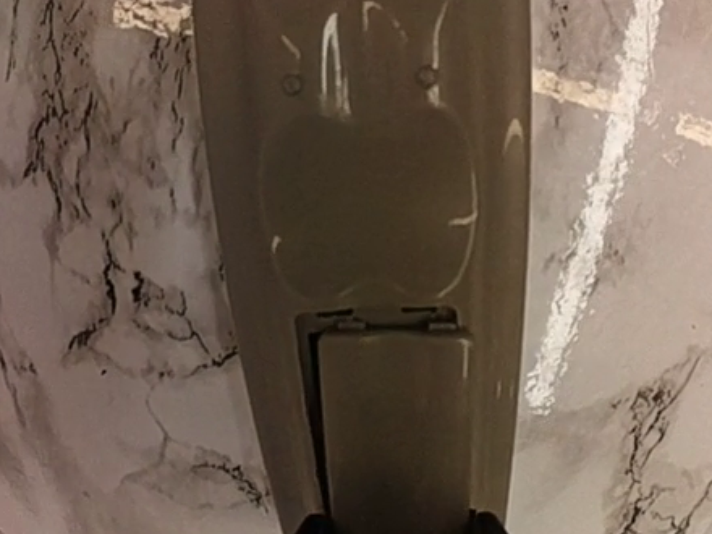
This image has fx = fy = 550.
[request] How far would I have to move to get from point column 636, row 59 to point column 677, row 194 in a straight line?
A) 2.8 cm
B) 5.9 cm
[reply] A
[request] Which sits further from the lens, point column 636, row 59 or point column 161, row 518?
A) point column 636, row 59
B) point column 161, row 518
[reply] B
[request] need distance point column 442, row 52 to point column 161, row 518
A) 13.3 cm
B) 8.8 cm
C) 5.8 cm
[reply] A
